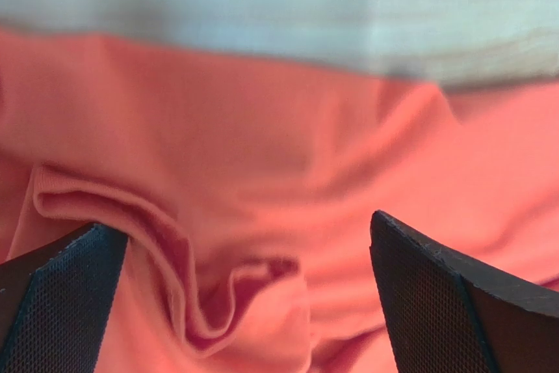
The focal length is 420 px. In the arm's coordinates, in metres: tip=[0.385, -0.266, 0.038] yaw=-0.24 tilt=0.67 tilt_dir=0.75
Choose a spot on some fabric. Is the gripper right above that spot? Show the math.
Fabric: at (11, 135)
Where the gripper would land: (225, 195)
Error right in the picture ~ -0.072 m
Error up in the picture ~ 0.032 m
Picture right, in the arm's axes = (cos(yaw), sin(yaw)) = (cos(-0.24), sin(-0.24)) = (0.971, -0.238)
Picture up, in the arm's axes = (-sin(yaw), cos(yaw)) = (0.238, 0.971)
Move = error right * picture right + error up * picture up = -0.072 * (0.971, -0.238) + 0.032 * (0.238, 0.971) = (-0.062, 0.048) m
New position = tip + move = (0.385, -0.266) + (-0.062, 0.048) = (0.323, -0.218) m
Length of the move = sqrt((-0.062)**2 + 0.048**2) = 0.078 m
Lined up (within 0.02 m)? 0.078 >= 0.02, so no
